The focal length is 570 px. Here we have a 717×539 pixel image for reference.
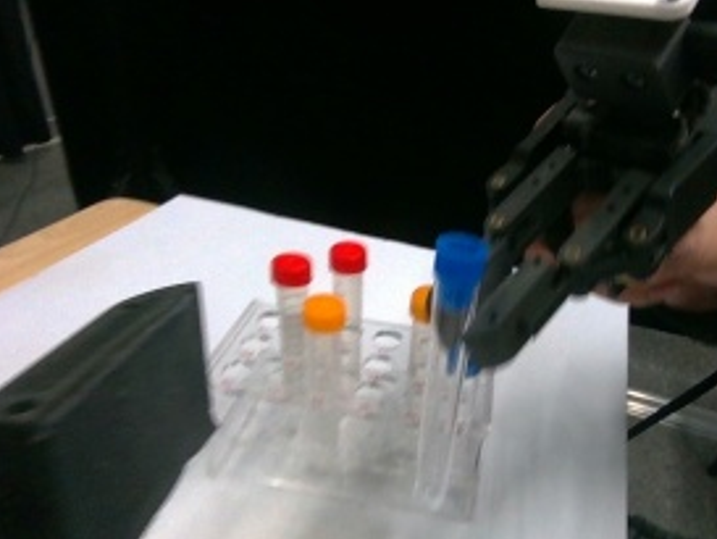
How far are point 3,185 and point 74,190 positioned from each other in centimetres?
87.2

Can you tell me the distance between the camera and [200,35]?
4.155 ft

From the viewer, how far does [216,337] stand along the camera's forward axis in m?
0.45

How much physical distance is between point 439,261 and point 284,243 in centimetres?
41.8

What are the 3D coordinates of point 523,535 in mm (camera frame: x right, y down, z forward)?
(91, 146, 301)

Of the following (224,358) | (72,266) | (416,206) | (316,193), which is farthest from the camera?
(316,193)

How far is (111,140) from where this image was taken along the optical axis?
1.50m

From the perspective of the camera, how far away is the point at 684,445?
1193 millimetres

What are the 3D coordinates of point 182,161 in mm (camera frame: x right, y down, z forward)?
(-432, -266, 1481)

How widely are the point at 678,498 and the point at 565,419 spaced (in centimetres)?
93.7

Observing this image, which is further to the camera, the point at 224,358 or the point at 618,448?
the point at 618,448

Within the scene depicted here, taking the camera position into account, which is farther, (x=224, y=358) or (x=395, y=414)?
(x=224, y=358)

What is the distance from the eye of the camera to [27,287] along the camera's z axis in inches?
20.02

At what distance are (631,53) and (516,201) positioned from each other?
0.07m

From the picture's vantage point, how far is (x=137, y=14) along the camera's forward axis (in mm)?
1320

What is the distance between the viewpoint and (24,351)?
43.5 centimetres

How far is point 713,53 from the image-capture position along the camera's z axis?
0.18m
